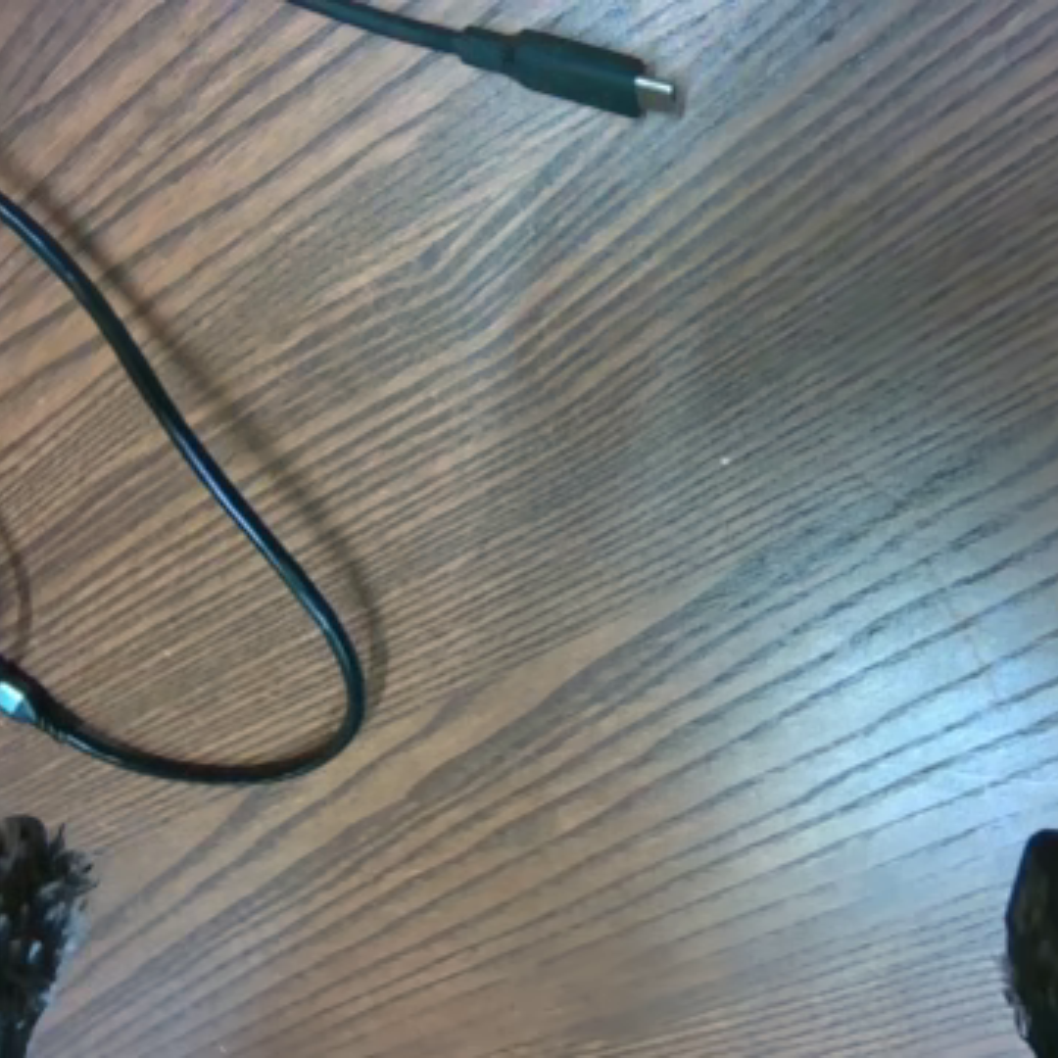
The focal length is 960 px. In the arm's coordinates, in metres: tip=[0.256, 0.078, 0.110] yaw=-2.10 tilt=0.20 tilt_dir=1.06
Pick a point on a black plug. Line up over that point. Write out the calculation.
Black plug: pixel (565, 69)
Spot straight below the gripper: (671, 456)
Offset right in the picture ≈ -0.024 m
Offset up in the picture ≈ 0.074 m
Picture right, in the arm's axes = (cos(yaw), sin(yaw)) = (cos(-2.10), sin(-2.10)) = (-0.505, -0.863)
Picture up, in the arm's axes = (-sin(yaw), cos(yaw)) = (0.863, -0.505)
Move = offset right * picture right + offset up * picture up = -0.024 * (-0.505, -0.863) + 0.074 * (0.863, -0.505) = (0.076, -0.017) m
Goal = tip + move = (0.256, 0.078) + (0.076, -0.017) = (0.332, 0.061) m
Length of the move = sqrt(0.076^2 + (-0.017)^2) = 0.078 m
Lined up already (within 0.02 m)? 0.078 >= 0.02, so no
